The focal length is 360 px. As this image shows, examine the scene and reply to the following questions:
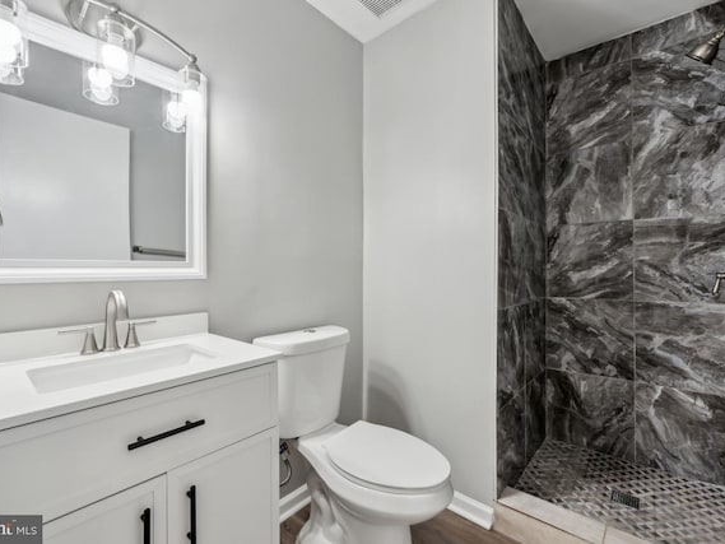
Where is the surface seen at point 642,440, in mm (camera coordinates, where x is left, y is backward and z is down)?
(-1543, -1979, 926)

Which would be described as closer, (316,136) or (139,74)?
(139,74)

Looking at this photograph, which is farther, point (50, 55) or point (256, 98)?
point (256, 98)

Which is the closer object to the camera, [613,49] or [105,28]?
[105,28]

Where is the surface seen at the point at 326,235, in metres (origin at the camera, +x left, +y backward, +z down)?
(0.19, -1.89, -0.19)

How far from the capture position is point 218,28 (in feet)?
4.68

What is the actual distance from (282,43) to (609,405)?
2609 millimetres

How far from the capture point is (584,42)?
6.95ft

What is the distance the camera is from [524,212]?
76.1 inches

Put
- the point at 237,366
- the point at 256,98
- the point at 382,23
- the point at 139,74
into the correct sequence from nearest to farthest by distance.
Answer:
the point at 237,366 < the point at 139,74 < the point at 256,98 < the point at 382,23

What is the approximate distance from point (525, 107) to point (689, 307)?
4.43 feet

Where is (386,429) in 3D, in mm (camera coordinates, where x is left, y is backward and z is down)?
(-105, -1553, 683)

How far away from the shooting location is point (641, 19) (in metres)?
1.92

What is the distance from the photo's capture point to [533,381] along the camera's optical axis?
2066mm

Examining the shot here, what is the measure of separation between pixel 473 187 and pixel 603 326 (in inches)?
48.4

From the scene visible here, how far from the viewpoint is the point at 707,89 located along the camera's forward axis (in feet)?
5.95

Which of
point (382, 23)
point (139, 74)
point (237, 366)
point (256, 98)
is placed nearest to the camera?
point (237, 366)

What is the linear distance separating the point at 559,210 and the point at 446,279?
106 cm

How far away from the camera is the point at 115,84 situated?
1180mm

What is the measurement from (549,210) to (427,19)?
1.33m

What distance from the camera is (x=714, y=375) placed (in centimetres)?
179

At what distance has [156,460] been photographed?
0.84 metres

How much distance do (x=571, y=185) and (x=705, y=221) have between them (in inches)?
25.9
